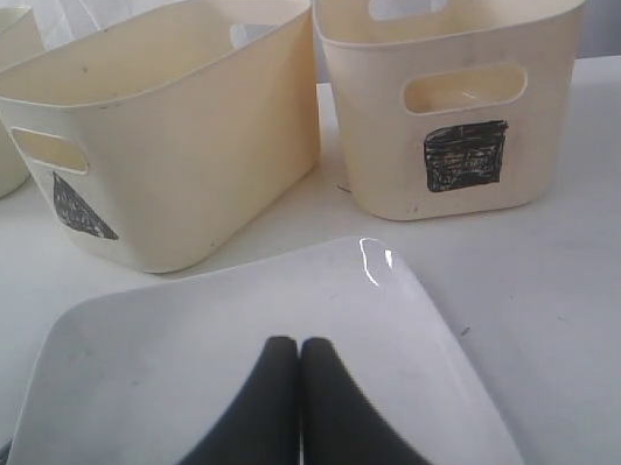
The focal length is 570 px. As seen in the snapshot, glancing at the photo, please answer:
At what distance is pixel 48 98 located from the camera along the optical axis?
1.582ft

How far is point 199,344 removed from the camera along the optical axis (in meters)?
0.378

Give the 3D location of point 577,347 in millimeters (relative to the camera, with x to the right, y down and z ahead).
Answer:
(151, 66, 335)

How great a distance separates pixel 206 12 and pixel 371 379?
406 mm

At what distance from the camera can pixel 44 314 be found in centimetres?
43.4

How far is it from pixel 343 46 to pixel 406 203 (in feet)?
0.435

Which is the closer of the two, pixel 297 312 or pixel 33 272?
pixel 297 312

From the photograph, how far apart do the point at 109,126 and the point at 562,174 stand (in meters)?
0.355

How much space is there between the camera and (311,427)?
0.085m

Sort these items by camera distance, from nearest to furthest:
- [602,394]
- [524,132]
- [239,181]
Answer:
[602,394] → [524,132] → [239,181]

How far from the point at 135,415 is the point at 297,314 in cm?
11.8

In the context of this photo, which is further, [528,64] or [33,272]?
[33,272]

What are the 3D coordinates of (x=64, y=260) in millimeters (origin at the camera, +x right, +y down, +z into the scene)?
(-212, 24, 492)

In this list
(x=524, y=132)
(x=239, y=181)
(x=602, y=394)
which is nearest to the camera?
(x=602, y=394)

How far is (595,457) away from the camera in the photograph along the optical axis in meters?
0.281

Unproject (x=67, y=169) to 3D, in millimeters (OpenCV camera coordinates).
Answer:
(-175, -45, 411)

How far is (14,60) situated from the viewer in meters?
0.611

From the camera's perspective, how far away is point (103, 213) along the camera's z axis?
0.421 meters

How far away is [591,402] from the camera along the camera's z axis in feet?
1.002

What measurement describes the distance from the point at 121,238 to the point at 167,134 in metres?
0.099

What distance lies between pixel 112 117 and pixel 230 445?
31.7cm

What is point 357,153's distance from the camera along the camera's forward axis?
42.0 centimetres

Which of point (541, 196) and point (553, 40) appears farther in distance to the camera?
point (541, 196)
